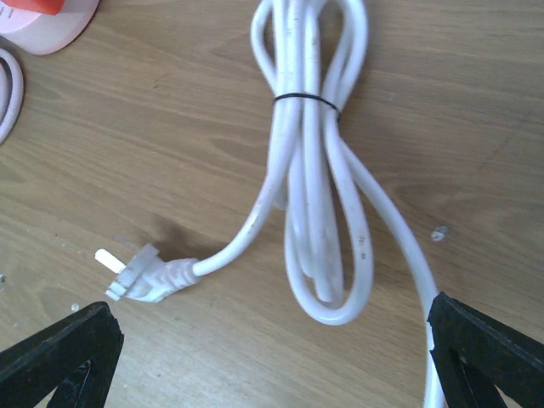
Looking at this photo, what's the depth of the point at x=142, y=286?
Answer:
Roughly 17.5 centimetres.
Range to the point at x=276, y=144?
Answer:
Roughly 14.7 centimetres.
Is it more than 10 centimetres from the camera to the point at x=512, y=44? Write 1 for yes and 0 for no.
Answer:
1
